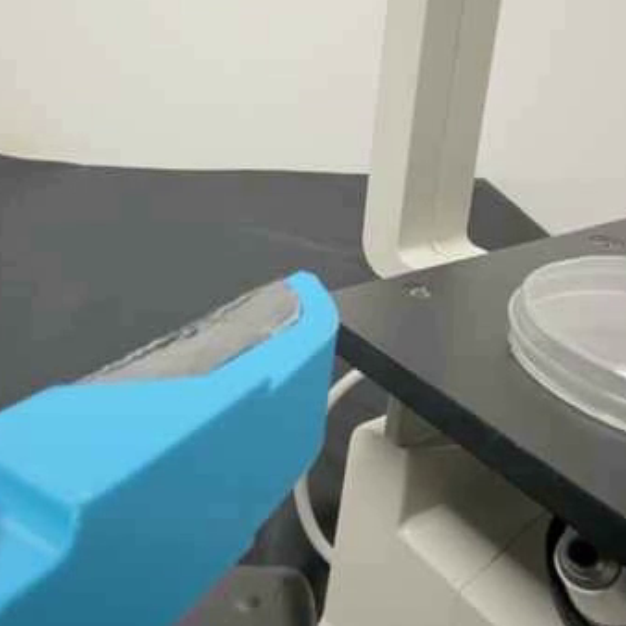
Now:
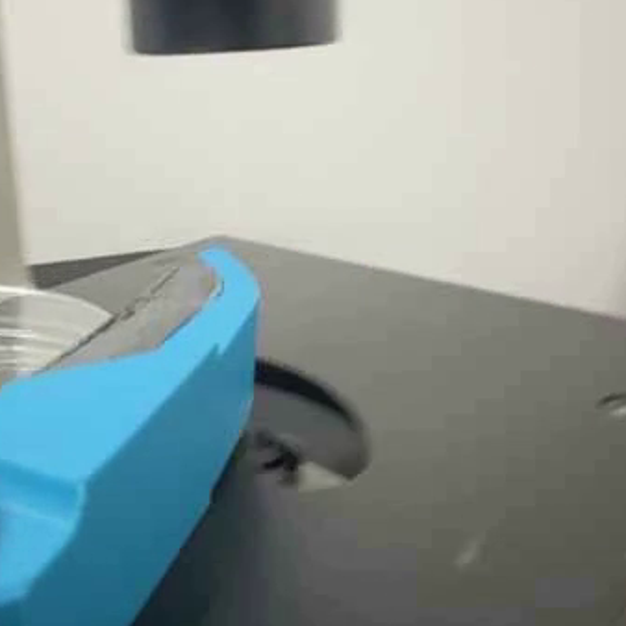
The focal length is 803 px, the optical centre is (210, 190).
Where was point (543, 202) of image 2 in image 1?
out of view
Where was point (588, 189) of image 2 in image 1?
out of view
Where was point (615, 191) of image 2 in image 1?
out of view
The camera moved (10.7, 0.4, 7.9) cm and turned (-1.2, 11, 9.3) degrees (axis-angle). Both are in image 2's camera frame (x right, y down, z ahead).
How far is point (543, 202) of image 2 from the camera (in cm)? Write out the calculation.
Same point in image 1: out of view, so can't triangulate
Depth ≈ 41.0 cm
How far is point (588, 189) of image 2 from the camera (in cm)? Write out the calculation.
Same point in image 1: out of view, so can't triangulate
Depth ≈ 39.4 cm
